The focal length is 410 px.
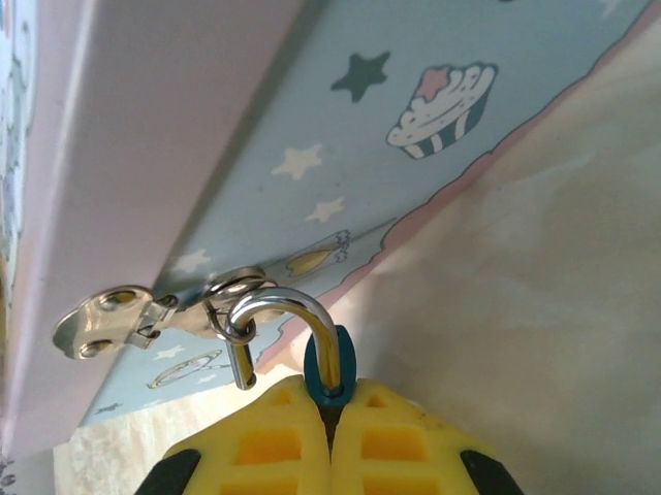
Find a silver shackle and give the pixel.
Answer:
(289,302)

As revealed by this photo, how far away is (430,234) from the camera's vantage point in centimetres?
9.4

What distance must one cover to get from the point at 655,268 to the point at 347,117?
0.054m

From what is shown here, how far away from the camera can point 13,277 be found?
0.063 meters

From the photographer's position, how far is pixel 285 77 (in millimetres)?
45

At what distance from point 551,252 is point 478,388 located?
0.033 metres

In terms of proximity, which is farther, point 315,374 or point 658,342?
point 315,374

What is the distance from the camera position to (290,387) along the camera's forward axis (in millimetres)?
87

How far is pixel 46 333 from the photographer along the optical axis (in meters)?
0.067

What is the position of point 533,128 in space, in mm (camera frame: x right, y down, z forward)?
(38, -23, 76)

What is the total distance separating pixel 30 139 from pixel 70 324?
0.112 feet

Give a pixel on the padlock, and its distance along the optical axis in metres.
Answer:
[332, 362], 0.082 metres

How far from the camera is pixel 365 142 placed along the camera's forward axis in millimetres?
60

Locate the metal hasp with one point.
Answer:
(114,320)

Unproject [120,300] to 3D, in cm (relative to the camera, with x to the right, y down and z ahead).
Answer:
(-3.4, 0.8, 6.6)

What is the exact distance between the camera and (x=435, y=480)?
2.29 inches

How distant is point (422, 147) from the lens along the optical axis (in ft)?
0.221

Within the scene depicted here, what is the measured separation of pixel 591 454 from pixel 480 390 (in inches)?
0.85

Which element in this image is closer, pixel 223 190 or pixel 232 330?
pixel 223 190
